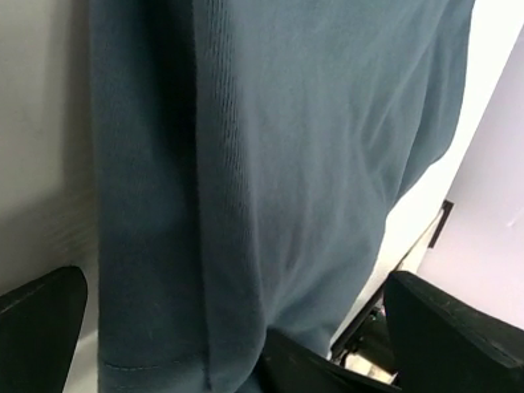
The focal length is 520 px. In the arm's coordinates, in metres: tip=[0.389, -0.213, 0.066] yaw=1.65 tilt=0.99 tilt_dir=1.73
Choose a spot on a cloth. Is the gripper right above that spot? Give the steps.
Cloth: at (280, 31)
Going straight down, the gripper lands at: (233, 277)
Error right in the picture ~ 0.050 m
Error up in the picture ~ 0.049 m
Picture right, in the arm's axes = (cos(yaw), sin(yaw)) = (cos(1.65), sin(1.65)) = (-0.079, 0.997)
Picture up, in the arm's axes = (-sin(yaw), cos(yaw)) = (-0.997, -0.079)
Move = error right * picture right + error up * picture up = 0.050 * (-0.079, 0.997) + 0.049 * (-0.997, -0.079) = (-0.053, 0.046) m
New position = tip + move = (0.389, -0.213) + (-0.053, 0.046) = (0.336, -0.167) m
Length of the move = sqrt((-0.053)**2 + 0.046**2) = 0.070 m
Lined up (within 0.02 m)? 0.070 >= 0.02, so no
